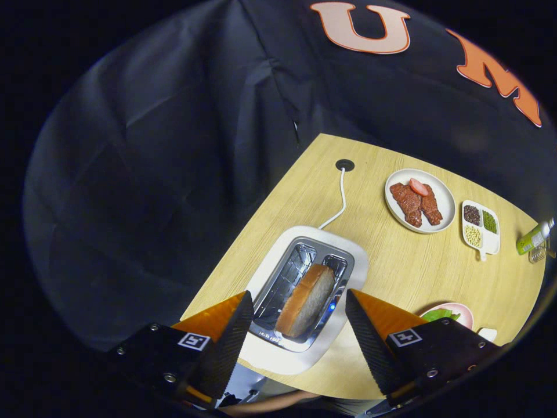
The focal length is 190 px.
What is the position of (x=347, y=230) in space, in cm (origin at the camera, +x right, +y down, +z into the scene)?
(15.1, 5.3, 39.4)

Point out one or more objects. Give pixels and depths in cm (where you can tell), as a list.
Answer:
- black grommet (344, 165): 51.7 cm
- white toaster (348, 264): 19.7 cm
- white plate (447, 200): 34.9 cm
- pink plate (463, 313)
- wooden table (415, 267): 30.1 cm
- green bottle (534, 235)

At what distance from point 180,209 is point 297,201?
492mm

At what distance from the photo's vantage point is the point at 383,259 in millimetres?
334

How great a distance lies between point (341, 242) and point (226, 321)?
0.537 ft

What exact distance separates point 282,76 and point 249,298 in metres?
0.88

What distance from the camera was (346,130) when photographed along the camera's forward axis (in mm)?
741

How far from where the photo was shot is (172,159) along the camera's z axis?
60.2 cm

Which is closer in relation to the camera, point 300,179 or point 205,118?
point 300,179

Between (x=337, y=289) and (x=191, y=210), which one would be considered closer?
(x=337, y=289)

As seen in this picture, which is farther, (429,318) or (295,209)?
(295,209)

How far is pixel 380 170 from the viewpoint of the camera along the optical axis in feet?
1.57

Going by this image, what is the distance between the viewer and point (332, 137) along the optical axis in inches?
24.48

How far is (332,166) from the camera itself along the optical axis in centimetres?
52.7

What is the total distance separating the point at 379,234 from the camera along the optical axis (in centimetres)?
37.0

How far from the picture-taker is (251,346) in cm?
15.4

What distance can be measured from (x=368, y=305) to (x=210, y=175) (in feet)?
2.58

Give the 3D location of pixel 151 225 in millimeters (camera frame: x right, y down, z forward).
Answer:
(-487, 65, 603)
